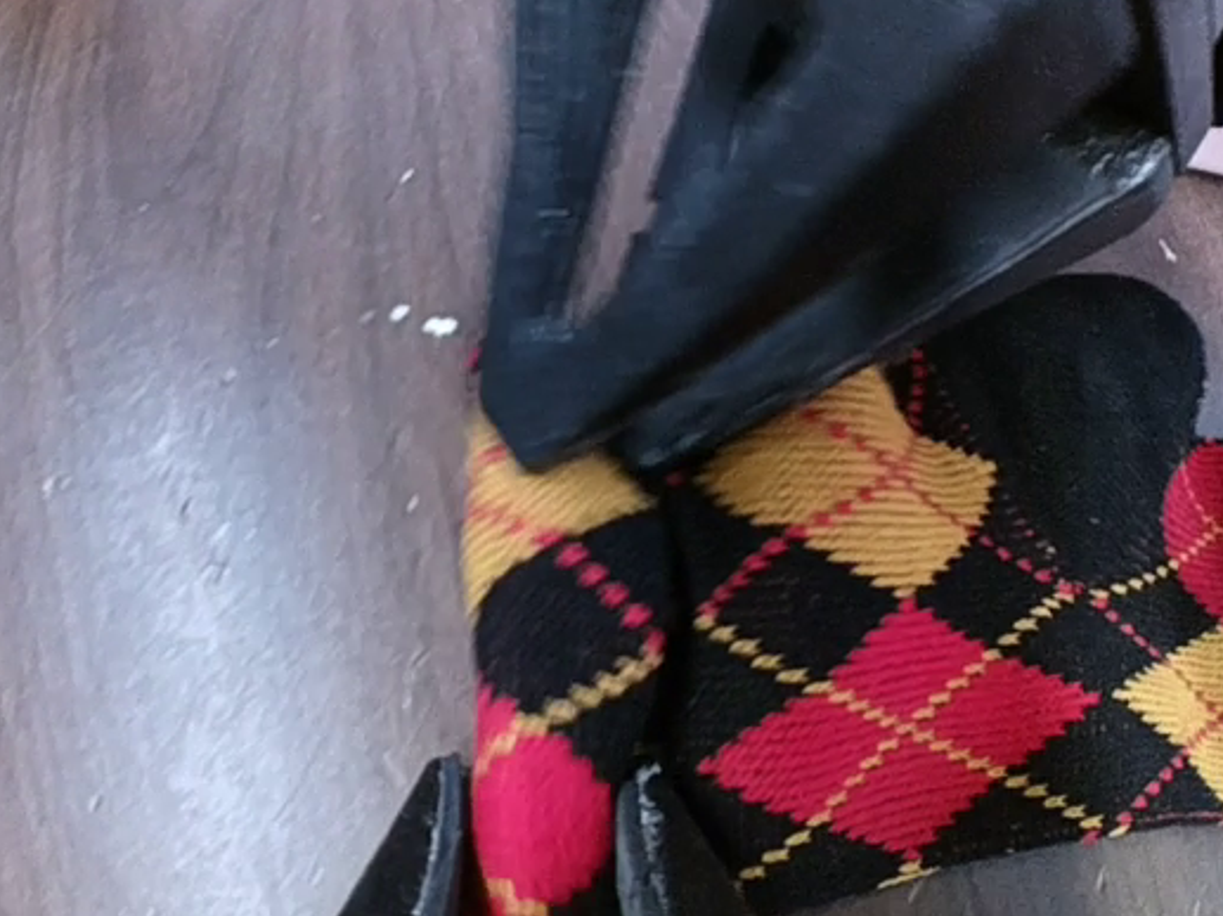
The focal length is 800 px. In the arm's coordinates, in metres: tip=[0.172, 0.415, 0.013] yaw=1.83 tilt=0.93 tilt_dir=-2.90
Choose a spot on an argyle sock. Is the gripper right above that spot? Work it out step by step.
Argyle sock: pixel (949, 621)
Spot straight below the gripper: (540, 791)
Gap right in the picture ≈ 0.055 m
Gap up in the picture ≈ 0.017 m
Picture right, in the arm's axes = (cos(yaw), sin(yaw)) = (cos(1.83), sin(1.83)) = (-0.256, 0.967)
Picture up, in the arm's axes = (-sin(yaw), cos(yaw)) = (-0.967, -0.256)
Move = gap right × picture right + gap up × picture up = 0.055 × (-0.256, 0.967) + 0.017 × (-0.967, -0.256) = (-0.031, 0.049) m
Target = tip + move = (0.172, 0.415) + (-0.031, 0.049) = (0.141, 0.464) m
Distance to move = √((-0.031)² + 0.049²) = 0.058 m
Lined up (within 0.02 m)? 0.058 ≥ 0.02, so no
